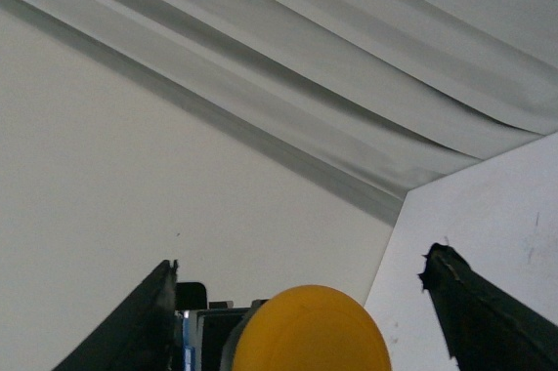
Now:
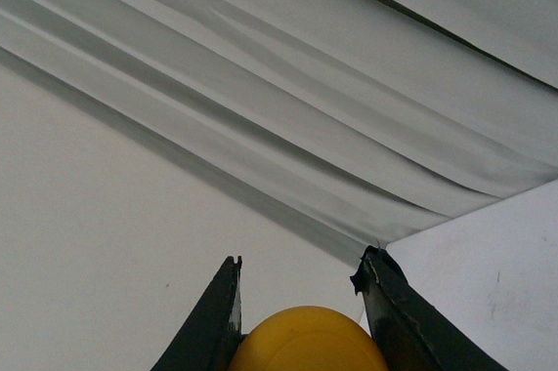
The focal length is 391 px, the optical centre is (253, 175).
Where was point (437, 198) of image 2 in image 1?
[468, 137]
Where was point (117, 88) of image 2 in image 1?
[116, 23]
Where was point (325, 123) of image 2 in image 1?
[345, 51]
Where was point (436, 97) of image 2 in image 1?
[479, 7]
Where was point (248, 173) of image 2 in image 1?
[260, 116]
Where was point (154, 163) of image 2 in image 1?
[160, 108]
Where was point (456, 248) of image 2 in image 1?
[487, 191]
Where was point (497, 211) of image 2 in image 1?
[538, 149]
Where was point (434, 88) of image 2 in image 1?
out of view
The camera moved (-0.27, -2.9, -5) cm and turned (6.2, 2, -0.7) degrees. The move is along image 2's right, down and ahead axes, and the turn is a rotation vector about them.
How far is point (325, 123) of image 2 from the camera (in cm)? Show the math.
In image 1: (345, 51)
Lens distortion: small
Corrected for the turn = (345, 51) rotated by (-6.2, -2, 0.7) degrees = (330, 98)
Parallax in y = 98 - 123 = -25 px
Pixels from centre = 98 - 175 = -77 px
Depth = (focal length × move down - pixels from centre × move ahead) / parallax = (391 × (-2.9) - (-77) × (-5)) / (-25) = (-1133.9 - 385) / (-25) = -1518.9 / (-25) = 60.8 cm
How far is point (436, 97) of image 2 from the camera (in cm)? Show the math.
In image 1: (479, 7)
Lens distortion: small
Corrected for the turn = (479, 7) rotated by (-6.2, -2, 0.7) degrees = (455, 60)
Parallax in y = 60 - 97 = -37 px
Pixels from centre = 60 - 175 = -115 px
Depth = (focal length × move down - pixels from centre × move ahead) / parallax = (391 × (-2.9) - (-115) × (-5)) / (-37) = (-1133.9 - 575) / (-37) = -1708.9 / (-37) = 46.2 cm
